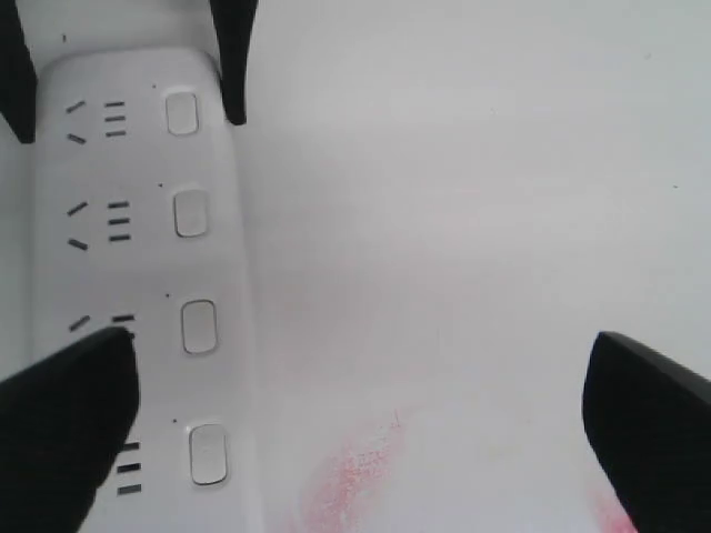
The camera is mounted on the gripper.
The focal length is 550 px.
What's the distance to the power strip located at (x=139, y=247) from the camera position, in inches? about 7.9 in
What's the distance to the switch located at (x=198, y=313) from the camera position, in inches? about 7.6 in
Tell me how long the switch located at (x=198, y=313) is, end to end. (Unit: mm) about 19 mm
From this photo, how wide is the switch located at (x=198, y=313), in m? about 0.011 m
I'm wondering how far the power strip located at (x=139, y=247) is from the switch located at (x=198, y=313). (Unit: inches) about 1.3 in
